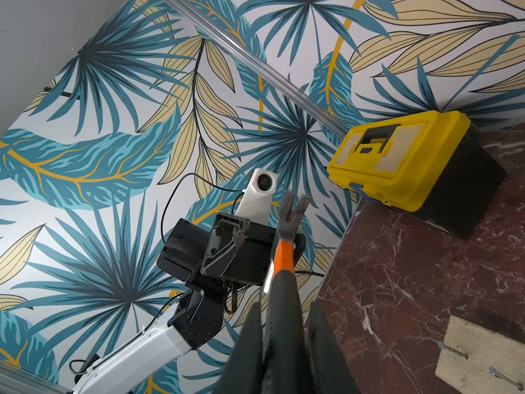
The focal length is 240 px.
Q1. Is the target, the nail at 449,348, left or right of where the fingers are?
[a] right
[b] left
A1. a

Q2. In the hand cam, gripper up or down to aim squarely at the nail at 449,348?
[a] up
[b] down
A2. b

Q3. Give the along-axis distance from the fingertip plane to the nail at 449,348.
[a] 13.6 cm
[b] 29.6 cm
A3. a

